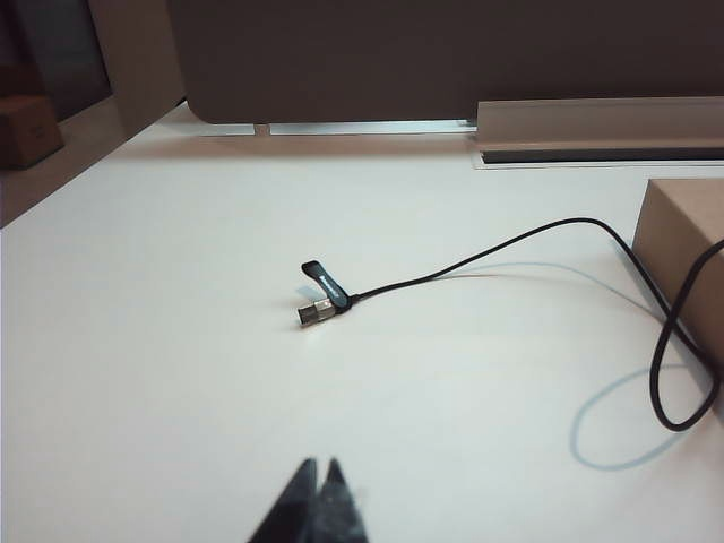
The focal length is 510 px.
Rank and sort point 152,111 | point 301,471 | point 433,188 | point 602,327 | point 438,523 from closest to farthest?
1. point 438,523
2. point 301,471
3. point 602,327
4. point 433,188
5. point 152,111

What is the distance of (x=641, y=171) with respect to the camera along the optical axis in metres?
0.618

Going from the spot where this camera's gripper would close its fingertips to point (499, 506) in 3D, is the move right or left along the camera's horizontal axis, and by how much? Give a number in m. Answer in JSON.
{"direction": "right", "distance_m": 0.071}

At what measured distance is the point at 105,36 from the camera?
102.82 inches

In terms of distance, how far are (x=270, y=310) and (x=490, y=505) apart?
0.216 metres

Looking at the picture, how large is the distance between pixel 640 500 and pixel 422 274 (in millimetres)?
231

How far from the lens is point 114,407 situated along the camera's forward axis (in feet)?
1.029

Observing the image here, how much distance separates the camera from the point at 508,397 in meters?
0.309

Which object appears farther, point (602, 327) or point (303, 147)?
point (303, 147)

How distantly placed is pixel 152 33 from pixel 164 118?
1.936m

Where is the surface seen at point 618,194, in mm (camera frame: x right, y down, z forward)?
(269, -86, 563)

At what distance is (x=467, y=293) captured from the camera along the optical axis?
0.406m

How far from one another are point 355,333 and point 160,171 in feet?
1.449

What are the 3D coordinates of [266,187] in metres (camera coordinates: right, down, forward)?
(-0.126, -0.102, 0.613)

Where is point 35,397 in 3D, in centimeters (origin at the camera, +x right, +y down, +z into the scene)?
(-21.0, 7.8, 32.3)

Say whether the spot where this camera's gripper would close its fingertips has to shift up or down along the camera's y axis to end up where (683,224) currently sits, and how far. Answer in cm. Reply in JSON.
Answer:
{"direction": "up", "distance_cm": 7.2}

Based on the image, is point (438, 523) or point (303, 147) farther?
point (303, 147)

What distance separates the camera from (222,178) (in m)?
0.645

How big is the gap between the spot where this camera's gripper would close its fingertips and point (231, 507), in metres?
0.186

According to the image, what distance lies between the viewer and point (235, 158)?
71.0cm

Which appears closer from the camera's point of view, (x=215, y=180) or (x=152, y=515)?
(x=152, y=515)

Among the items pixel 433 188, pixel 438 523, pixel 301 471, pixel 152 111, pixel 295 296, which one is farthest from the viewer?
pixel 152 111

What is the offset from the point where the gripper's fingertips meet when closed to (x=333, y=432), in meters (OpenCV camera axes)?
(-0.013, 0.053, 0.196)

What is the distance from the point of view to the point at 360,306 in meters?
0.396

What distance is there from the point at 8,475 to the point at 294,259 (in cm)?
25.7

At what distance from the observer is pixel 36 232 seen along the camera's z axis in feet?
1.733

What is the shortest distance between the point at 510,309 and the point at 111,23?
9.408ft
